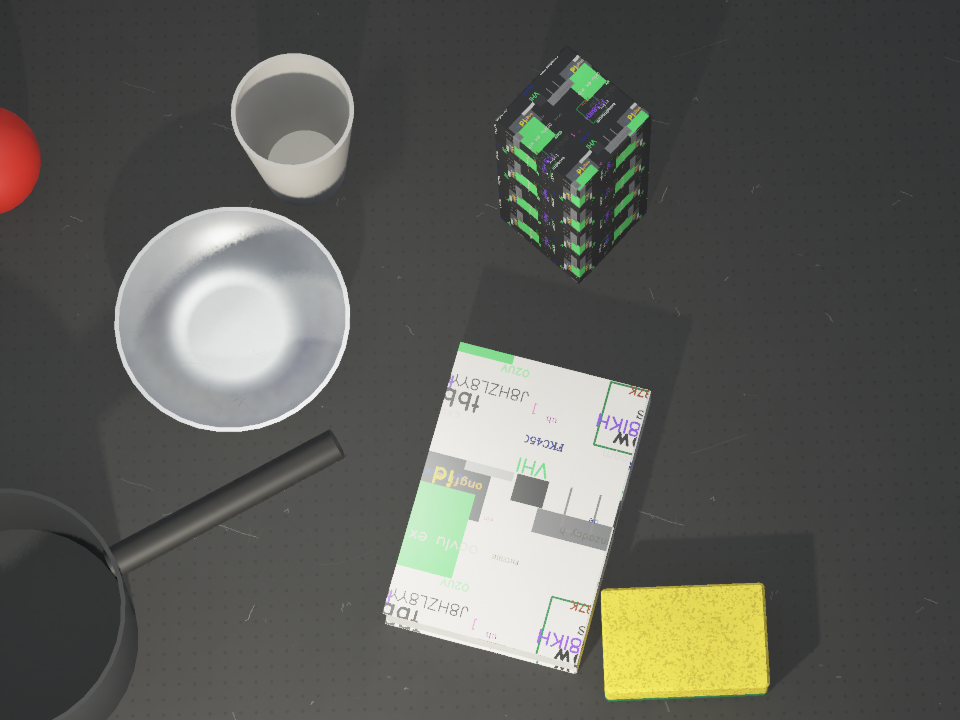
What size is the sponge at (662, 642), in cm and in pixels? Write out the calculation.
Real span: about 11.1 cm
Opposite edges: (603, 645), (767, 638)
Span in pixels = sqrt((767 - 603)^2 + (645 - 638)^2) = 164 px
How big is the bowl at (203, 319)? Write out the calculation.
Real span: about 16.3 cm
Opposite edges: (115, 319), (349, 319)
Span in pixels = 349 - 115 = 234 px
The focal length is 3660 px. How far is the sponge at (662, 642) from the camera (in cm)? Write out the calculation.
Distance from the camera = focal length * real span / span in pixels = 3660 * 11.1 / 164 = 247.7 cm
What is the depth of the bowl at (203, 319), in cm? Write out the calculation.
Distance from the camera = focal length * real span / span in pixels = 3660 * 16.3 / 234 = 254.9 cm
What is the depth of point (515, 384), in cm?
252.0
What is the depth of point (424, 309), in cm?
257.1
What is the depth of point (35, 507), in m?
2.469
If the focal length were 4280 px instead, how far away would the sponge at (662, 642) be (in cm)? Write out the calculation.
Distance from the camera = focal length * real span / span in pixels = 4280 * 11.1 / 164 = 289.7 cm
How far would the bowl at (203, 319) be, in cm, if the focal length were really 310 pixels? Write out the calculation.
Distance from the camera = focal length * real span / span in pixels = 310 * 16.3 / 234 = 21.6 cm
